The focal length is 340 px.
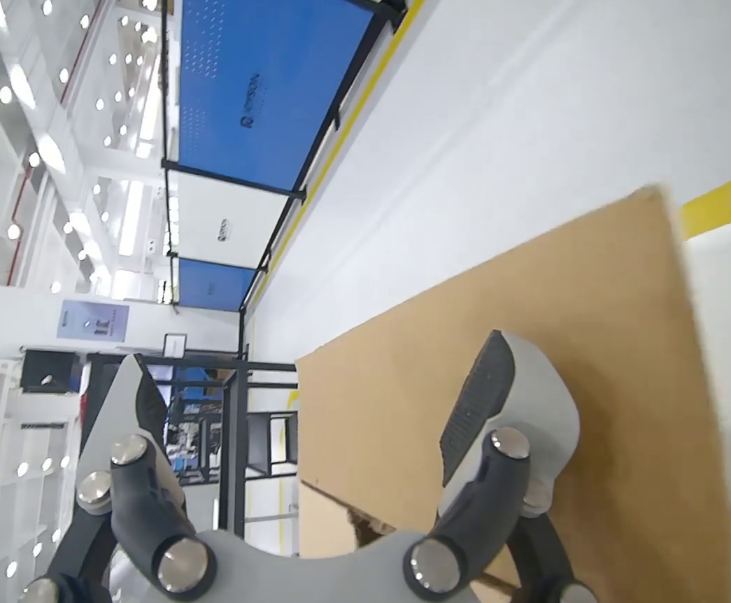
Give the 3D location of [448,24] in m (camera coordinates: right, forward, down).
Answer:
(0.357, 1.497, -1.185)

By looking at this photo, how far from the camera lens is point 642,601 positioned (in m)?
0.198

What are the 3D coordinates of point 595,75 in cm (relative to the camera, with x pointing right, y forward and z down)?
(60.5, 93.8, -59.2)

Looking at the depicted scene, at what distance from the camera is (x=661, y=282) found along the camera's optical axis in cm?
22.6

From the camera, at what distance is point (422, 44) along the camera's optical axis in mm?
1655

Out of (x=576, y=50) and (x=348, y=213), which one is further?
(x=348, y=213)

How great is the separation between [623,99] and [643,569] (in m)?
1.039

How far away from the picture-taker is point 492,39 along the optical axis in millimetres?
1270

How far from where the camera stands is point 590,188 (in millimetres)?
932

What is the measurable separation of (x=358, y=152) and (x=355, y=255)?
0.651 metres

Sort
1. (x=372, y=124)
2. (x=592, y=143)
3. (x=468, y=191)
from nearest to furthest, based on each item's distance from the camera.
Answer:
(x=592, y=143)
(x=468, y=191)
(x=372, y=124)

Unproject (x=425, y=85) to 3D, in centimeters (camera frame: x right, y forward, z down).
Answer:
(26.8, 160.7, -97.8)

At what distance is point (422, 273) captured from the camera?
1508 mm

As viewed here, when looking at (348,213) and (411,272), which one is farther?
(348,213)

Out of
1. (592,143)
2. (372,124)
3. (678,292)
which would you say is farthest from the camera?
(372,124)

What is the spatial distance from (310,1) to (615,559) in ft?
7.807

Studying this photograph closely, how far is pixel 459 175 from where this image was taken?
1369 mm

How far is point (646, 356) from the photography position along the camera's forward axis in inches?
8.92

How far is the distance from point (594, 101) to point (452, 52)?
2.530ft

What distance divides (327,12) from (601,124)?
1645 mm

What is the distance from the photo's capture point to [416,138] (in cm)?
164.0

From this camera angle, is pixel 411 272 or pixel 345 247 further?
pixel 345 247
